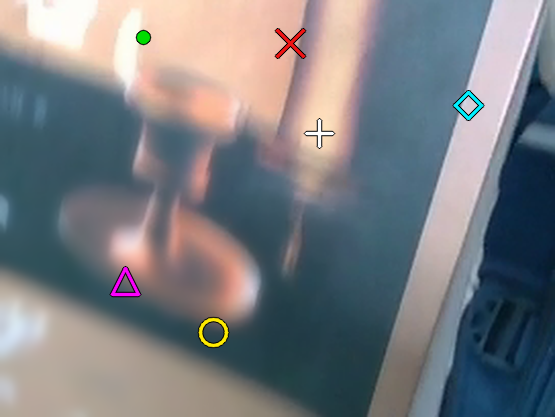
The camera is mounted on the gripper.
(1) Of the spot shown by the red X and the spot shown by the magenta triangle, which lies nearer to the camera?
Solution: The spot shown by the red X
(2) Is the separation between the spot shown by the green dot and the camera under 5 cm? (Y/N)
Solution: N
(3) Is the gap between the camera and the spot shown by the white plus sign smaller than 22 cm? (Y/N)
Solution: Y
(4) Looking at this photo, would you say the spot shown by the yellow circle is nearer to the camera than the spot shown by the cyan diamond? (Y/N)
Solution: N
